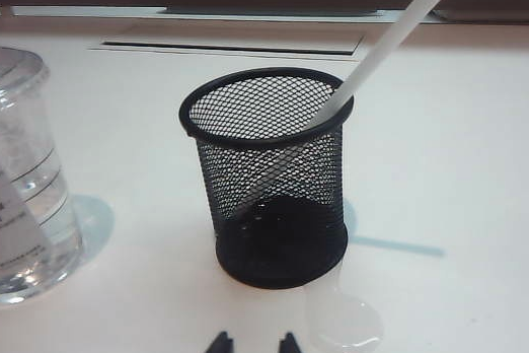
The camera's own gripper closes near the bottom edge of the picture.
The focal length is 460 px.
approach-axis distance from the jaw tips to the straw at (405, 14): 4.9 in
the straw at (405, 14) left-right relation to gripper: right
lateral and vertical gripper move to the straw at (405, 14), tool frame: right 1.9 in; up 1.5 in
